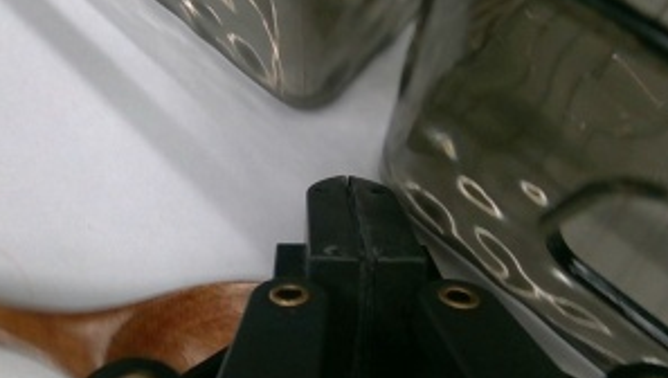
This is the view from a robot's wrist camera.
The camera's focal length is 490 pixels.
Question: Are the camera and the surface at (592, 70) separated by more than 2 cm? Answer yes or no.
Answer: yes

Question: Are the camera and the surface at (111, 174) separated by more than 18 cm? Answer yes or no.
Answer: no

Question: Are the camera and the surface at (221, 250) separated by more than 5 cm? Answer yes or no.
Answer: yes

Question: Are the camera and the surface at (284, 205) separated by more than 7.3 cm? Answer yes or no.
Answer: yes

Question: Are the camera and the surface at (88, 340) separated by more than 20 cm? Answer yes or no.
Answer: no

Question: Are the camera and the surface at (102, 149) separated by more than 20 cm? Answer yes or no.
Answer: no

